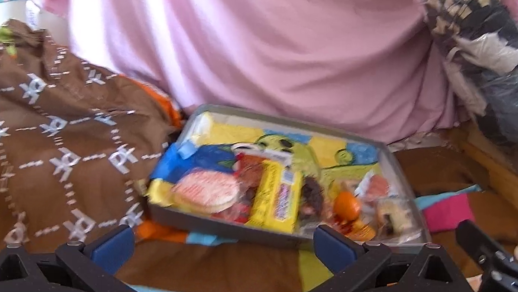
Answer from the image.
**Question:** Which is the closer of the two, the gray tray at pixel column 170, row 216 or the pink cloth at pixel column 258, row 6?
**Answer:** That would be the gray tray.

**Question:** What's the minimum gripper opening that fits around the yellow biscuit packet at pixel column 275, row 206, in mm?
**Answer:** 52 millimetres or so.

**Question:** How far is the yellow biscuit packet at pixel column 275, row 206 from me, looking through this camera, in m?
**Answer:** I'd estimate 0.310 metres.

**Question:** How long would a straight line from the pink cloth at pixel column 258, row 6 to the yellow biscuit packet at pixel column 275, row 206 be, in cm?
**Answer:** I'd say 35.6 centimetres.

